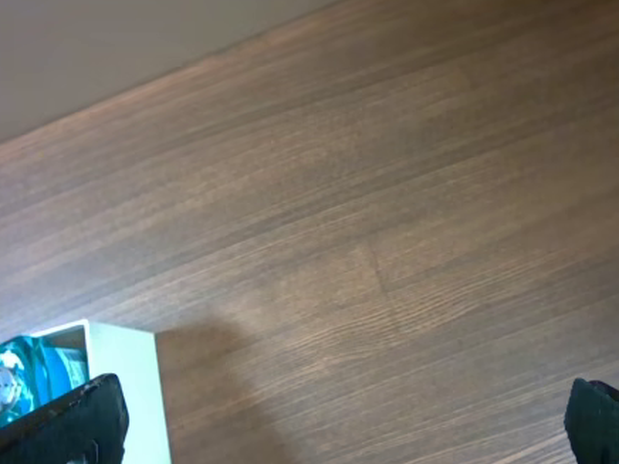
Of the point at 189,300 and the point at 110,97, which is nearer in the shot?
the point at 189,300

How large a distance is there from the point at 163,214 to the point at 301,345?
0.665ft

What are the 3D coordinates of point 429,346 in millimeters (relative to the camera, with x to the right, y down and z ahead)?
(108, 103, 404)

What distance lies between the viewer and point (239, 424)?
0.417 m

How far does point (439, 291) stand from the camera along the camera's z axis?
418 millimetres

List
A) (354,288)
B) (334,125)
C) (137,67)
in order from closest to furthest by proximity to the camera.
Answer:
(354,288) → (334,125) → (137,67)

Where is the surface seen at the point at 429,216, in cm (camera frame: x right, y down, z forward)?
(11.8, -1.5, 44.3)

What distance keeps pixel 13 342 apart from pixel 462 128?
0.425 meters

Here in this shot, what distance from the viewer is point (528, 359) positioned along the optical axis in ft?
1.259

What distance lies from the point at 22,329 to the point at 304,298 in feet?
0.943

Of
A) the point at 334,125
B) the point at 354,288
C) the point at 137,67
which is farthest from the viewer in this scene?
the point at 137,67

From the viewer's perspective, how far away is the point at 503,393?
38.0 centimetres

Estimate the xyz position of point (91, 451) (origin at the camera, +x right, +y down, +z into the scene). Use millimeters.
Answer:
(-38, 39, 86)

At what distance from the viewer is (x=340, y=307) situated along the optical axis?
17.02 inches

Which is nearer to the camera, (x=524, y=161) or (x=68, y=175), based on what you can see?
(x=524, y=161)

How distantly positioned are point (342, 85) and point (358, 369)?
0.992 ft

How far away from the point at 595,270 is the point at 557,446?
15.7 cm

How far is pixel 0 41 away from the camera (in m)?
0.461

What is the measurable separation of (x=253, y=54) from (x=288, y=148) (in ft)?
0.442

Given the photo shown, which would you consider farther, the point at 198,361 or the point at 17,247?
the point at 17,247

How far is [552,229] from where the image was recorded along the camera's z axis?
0.415 meters

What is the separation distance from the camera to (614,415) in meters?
0.075

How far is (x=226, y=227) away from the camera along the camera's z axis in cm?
48.1
